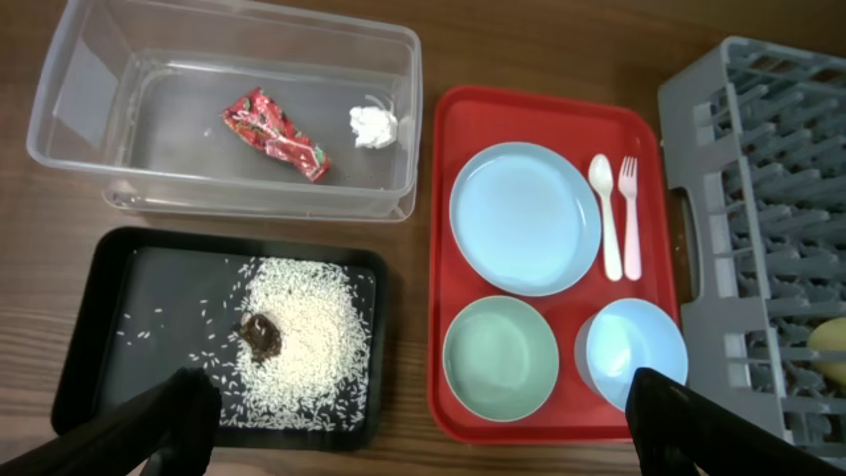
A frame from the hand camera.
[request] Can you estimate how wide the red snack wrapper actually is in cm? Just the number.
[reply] 4.3
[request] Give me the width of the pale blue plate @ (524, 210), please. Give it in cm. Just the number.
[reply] 18.0
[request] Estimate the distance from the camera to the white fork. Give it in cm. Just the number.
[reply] 54.4
